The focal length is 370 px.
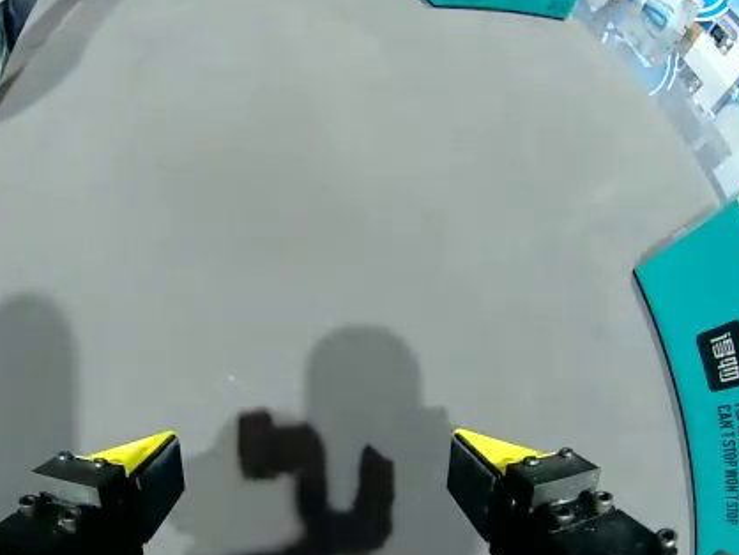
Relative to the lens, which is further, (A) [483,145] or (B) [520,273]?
(A) [483,145]

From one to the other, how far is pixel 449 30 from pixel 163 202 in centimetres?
39.1

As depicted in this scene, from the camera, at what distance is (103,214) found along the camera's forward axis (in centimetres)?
23.9

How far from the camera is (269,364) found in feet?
0.724

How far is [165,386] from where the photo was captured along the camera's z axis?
0.204 meters

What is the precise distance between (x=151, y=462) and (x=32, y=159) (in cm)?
36.4

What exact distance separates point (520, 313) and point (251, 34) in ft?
1.271

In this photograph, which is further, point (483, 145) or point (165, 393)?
point (483, 145)

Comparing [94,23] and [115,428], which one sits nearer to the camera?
[115,428]

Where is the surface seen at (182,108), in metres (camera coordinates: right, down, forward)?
(-0.163, -0.159, 0.287)

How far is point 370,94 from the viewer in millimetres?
320

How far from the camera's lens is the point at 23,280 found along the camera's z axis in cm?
20.6

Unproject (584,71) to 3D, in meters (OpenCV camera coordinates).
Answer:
(0.325, -0.302, 0.423)

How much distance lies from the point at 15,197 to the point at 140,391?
0.804 ft

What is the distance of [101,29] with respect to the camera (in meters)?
0.334

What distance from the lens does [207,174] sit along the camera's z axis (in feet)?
0.868

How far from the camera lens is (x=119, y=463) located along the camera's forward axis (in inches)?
2.72

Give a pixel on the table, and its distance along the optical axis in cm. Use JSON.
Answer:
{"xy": [273, 216], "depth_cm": 25.8}
